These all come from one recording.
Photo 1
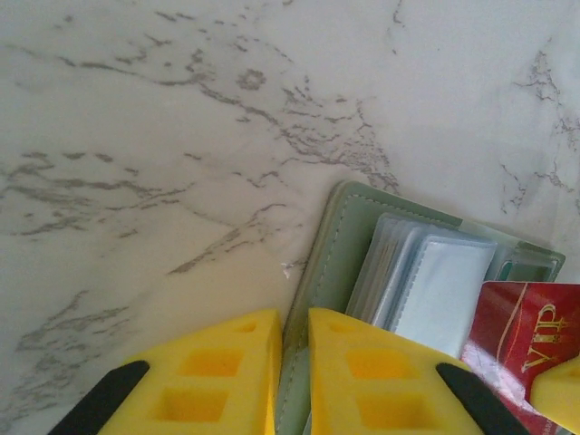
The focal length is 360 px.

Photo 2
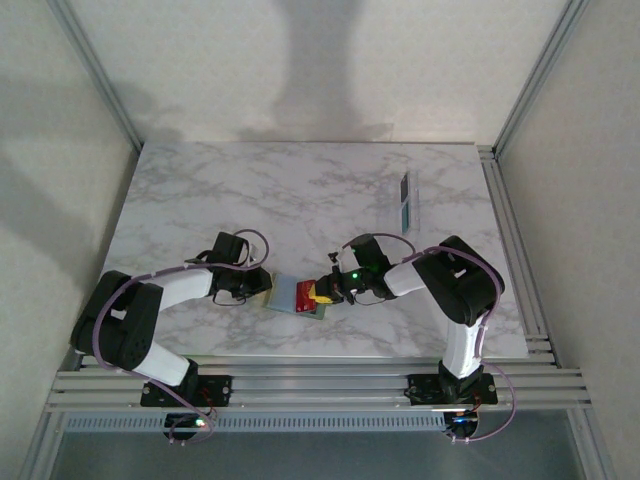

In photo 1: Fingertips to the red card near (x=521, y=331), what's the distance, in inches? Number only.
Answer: 3.6
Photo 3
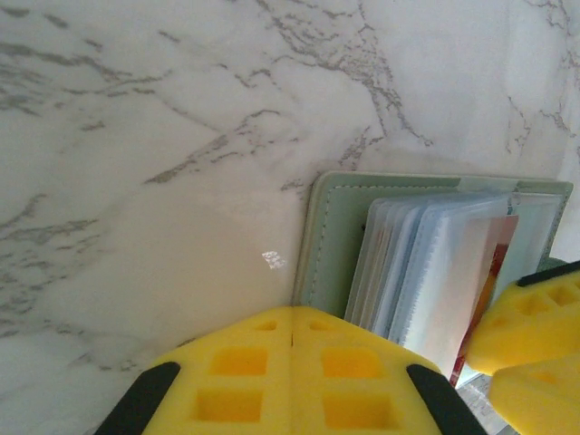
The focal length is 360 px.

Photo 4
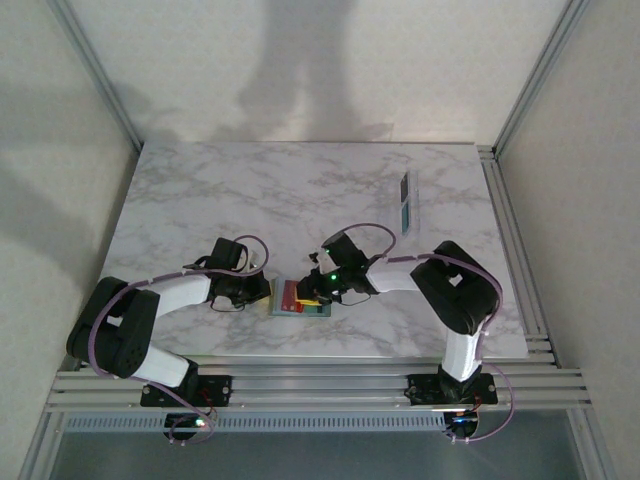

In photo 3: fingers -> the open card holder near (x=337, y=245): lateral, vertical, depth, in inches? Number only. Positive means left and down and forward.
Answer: (-0.4, -0.9, 0.3)
